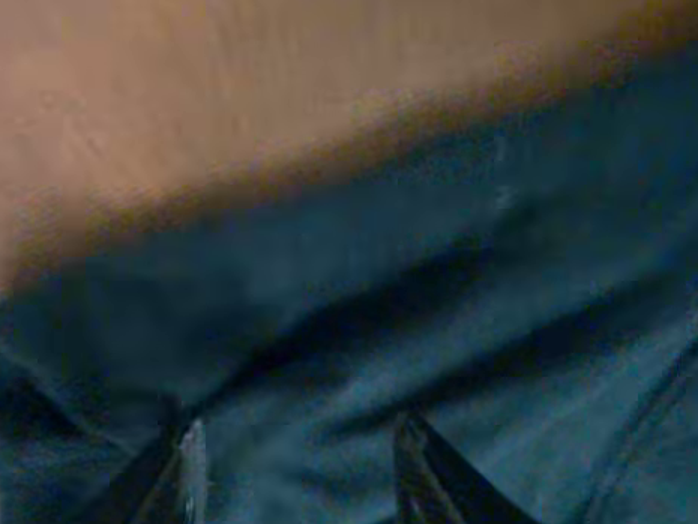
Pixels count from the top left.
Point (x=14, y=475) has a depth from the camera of 10 cm.
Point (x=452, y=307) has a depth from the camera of 12 cm.
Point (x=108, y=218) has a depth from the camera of 11 cm.
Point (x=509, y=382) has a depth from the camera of 13 cm.
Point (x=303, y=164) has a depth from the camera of 12 cm.
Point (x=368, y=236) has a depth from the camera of 12 cm.
